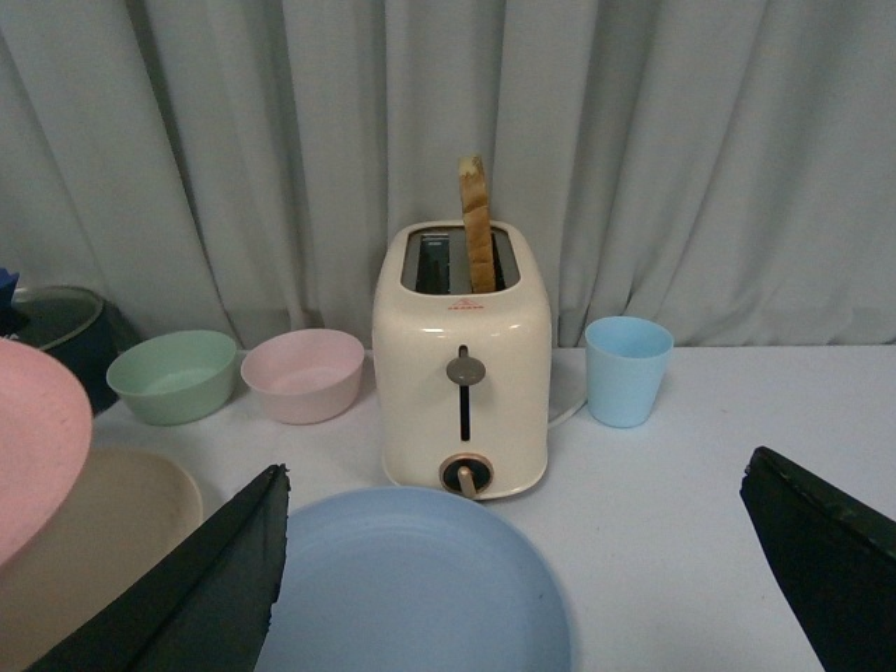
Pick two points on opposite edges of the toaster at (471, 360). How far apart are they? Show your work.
True size ≈ 12.1 cm
Opposite edges: (374, 360), (549, 360)
Size in pixels = 549 − 374 = 175 px
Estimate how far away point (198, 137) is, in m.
0.492
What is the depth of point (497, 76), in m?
0.462
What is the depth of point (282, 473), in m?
0.094
